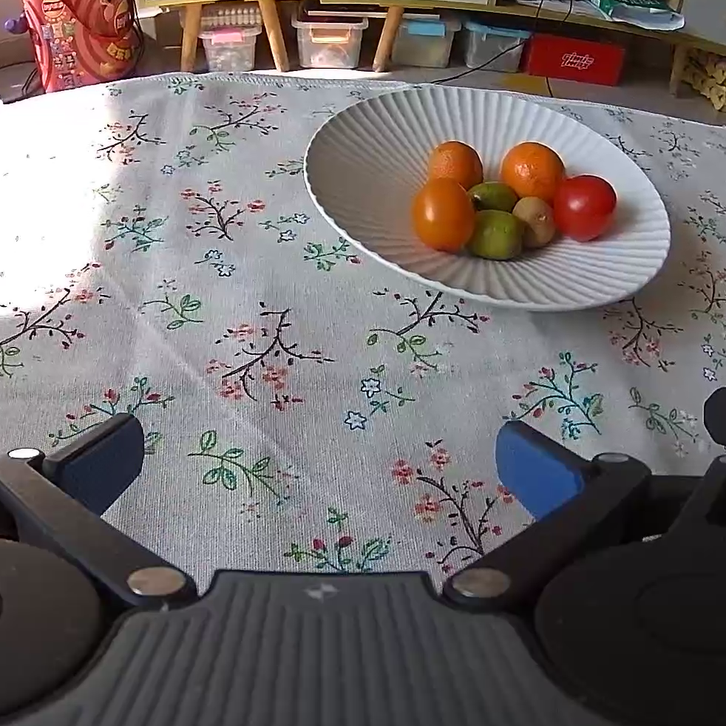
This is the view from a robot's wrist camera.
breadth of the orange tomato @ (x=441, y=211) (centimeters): 3.3
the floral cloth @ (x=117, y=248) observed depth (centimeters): 30.0
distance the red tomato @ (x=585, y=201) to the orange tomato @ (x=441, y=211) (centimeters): 8.3
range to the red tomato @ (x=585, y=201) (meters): 0.271
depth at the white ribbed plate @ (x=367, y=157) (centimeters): 32.8
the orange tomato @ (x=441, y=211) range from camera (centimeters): 27.0
